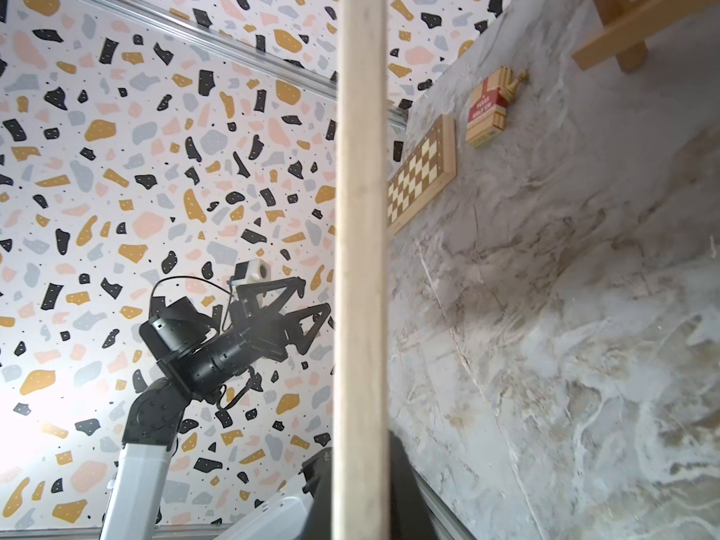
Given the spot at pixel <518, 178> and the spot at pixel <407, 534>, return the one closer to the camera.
spot at pixel <407, 534>
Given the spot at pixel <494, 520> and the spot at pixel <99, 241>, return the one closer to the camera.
spot at pixel <494, 520>
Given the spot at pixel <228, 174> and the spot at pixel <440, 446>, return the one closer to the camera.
spot at pixel <440, 446>
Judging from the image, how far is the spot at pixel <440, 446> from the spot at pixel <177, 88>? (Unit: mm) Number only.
865
